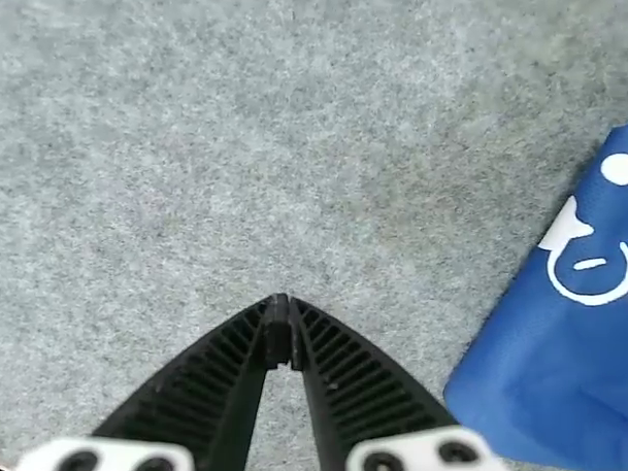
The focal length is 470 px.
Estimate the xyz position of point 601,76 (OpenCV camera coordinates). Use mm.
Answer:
(100, -55, 166)

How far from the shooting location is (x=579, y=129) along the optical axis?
17.3 centimetres

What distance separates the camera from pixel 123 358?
213 millimetres

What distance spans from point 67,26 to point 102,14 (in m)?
0.013

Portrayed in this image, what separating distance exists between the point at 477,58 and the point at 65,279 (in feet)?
0.597

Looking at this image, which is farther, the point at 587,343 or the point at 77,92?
the point at 587,343

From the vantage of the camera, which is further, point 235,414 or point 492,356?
point 492,356

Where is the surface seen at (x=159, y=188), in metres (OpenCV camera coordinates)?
(-0.060, -0.018, 0.179)

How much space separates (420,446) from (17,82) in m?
0.173

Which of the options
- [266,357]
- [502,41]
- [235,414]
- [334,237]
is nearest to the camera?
[235,414]

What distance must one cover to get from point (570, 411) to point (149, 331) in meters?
0.186

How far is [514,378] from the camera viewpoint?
0.204 metres

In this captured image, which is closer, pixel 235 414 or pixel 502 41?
pixel 235 414

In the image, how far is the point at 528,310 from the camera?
0.196 m

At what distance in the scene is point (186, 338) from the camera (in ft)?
0.686

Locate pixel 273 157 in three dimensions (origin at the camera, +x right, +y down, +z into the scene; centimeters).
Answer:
(-1.5, -2.9, 17.5)

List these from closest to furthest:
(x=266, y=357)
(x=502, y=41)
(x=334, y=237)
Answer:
(x=266, y=357) < (x=502, y=41) < (x=334, y=237)

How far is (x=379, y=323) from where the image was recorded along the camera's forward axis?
20.7cm

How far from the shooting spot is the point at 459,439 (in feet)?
0.257

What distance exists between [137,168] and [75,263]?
0.168 ft

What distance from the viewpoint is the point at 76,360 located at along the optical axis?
8.40 inches

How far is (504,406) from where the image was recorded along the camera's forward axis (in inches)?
8.18

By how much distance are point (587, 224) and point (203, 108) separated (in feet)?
0.492
